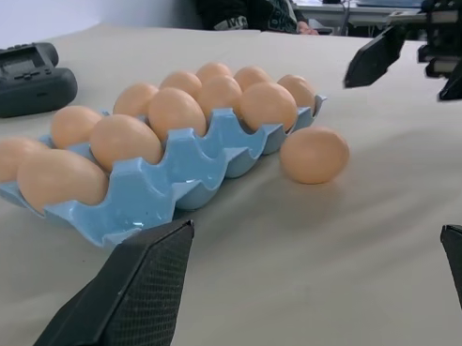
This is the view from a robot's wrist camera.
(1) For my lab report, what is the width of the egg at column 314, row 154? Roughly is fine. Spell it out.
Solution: five centimetres
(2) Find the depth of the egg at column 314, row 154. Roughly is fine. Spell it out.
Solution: twenty-six centimetres
